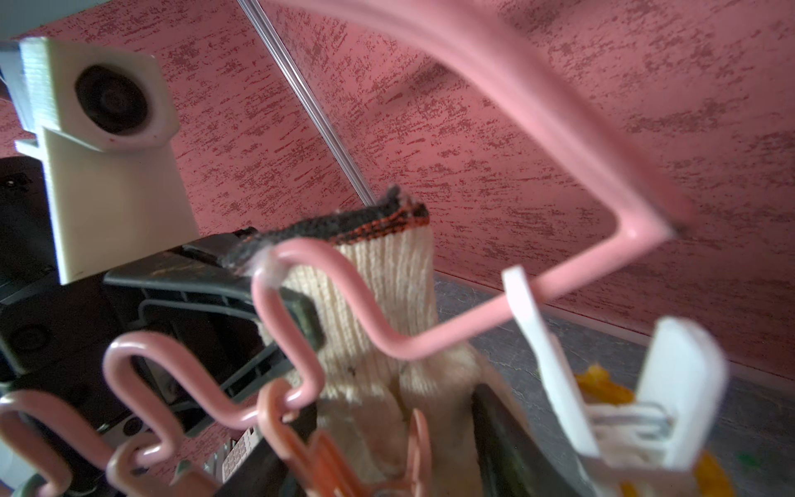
three-part TCP move to the glove near 387,275: Left: 0.002 m; up: 0.046 m; forward: 0.003 m
